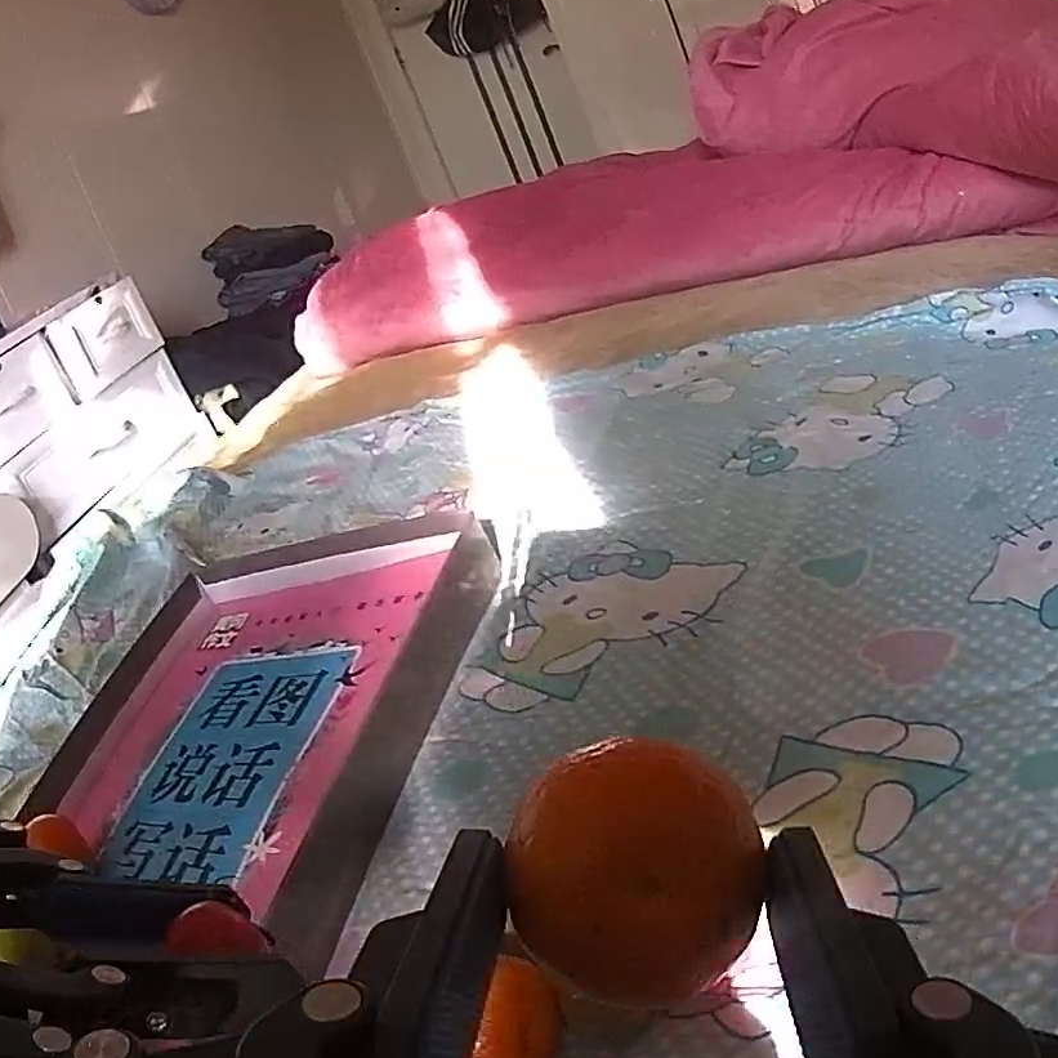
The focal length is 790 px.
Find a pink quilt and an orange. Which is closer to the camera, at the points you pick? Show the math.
Pink quilt: at (945, 101), depth ≈ 57.3 cm
Orange: at (637, 846), depth ≈ 10.6 cm
Comparison: 10.6 < 57.3
Answer: orange
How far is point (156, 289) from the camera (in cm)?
177.4
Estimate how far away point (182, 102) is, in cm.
174.4
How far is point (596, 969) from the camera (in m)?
0.108
